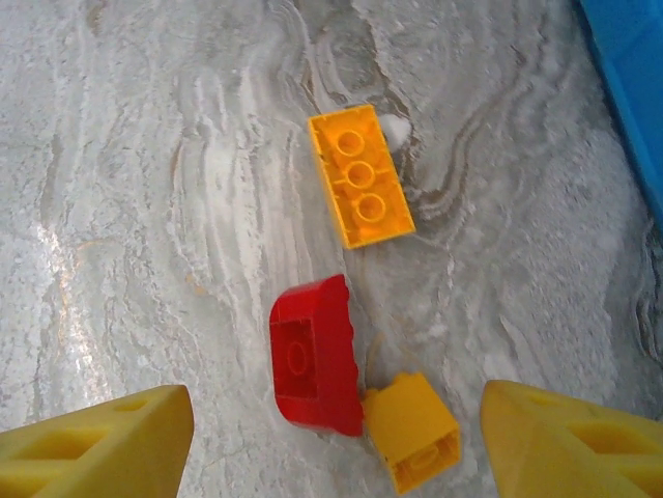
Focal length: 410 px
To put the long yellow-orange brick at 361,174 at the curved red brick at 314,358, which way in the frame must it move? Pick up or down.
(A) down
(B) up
(A) down

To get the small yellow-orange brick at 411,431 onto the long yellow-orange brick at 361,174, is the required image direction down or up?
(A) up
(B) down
(A) up

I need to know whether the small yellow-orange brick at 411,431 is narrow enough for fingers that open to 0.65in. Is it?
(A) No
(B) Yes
(A) No

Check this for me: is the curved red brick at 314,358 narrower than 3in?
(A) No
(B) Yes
(B) Yes

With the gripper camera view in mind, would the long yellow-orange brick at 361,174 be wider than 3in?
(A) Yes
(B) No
(B) No

